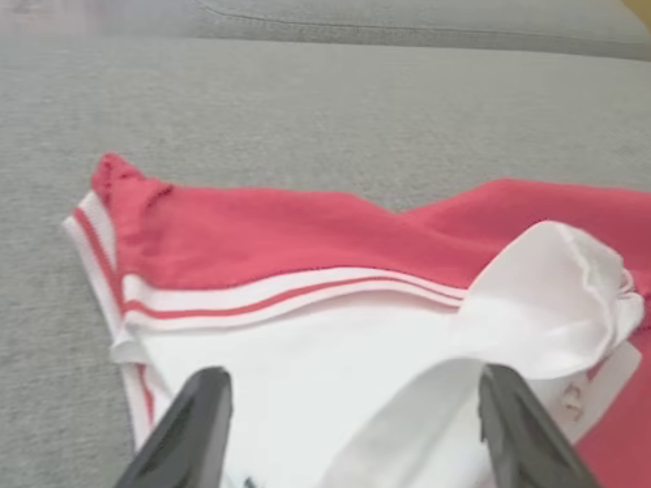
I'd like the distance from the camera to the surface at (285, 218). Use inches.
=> 8.5 in
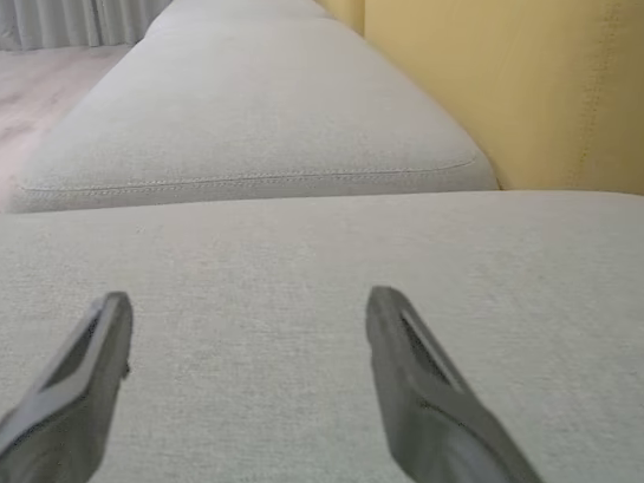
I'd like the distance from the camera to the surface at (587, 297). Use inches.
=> 13.0 in
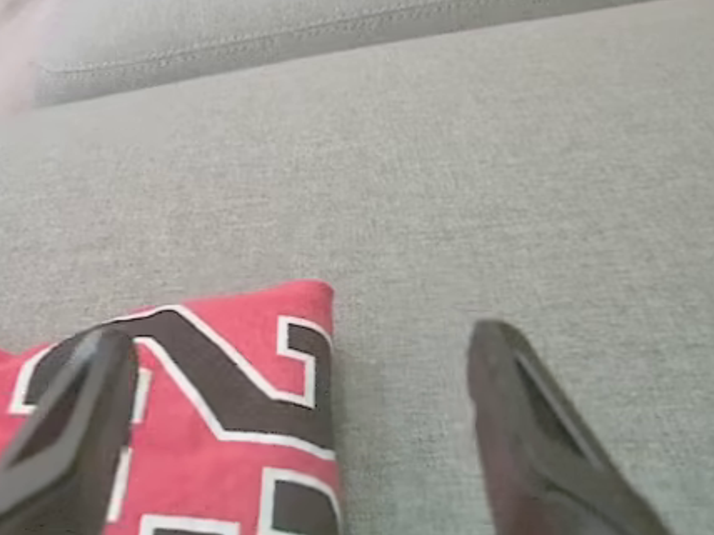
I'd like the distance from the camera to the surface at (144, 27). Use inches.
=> 23.8 in
